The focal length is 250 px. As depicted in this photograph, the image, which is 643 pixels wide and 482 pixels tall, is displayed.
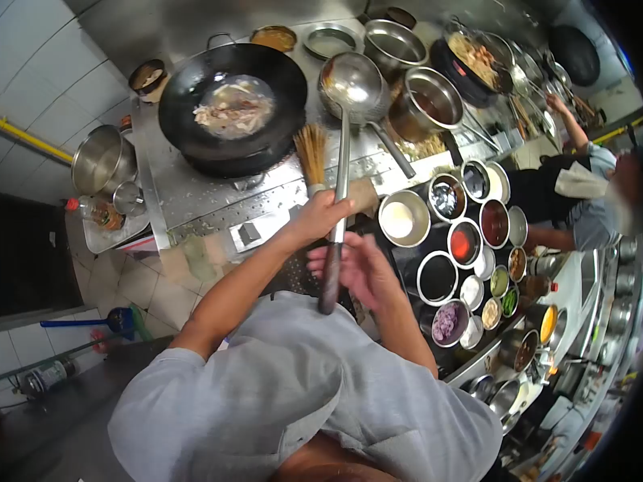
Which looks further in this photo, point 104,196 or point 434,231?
point 434,231

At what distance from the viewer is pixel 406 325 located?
1.292 ft

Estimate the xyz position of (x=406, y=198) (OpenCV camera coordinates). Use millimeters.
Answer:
(265, -126, 723)

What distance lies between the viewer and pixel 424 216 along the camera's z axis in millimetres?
747

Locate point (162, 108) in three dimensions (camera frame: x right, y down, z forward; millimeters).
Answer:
(-441, -380, 518)

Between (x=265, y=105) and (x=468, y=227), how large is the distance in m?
0.767

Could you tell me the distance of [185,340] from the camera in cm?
31.6

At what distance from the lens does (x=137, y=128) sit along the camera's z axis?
66.0 centimetres

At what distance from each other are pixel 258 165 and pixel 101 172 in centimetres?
69.7

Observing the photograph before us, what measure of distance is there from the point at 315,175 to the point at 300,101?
0.223 metres

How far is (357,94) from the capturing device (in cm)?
49.9

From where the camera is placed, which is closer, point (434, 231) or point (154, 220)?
point (154, 220)

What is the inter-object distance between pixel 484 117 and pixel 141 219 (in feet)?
4.943

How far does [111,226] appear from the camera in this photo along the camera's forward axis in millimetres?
616

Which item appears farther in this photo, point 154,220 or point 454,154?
point 454,154

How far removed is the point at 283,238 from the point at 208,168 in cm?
52.5

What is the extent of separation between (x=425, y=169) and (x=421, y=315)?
0.506m

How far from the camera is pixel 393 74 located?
71.1 centimetres

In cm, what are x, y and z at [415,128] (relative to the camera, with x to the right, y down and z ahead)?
(33.8, -37.8, 74.9)

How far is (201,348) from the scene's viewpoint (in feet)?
1.002

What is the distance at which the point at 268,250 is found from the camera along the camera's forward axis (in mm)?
372
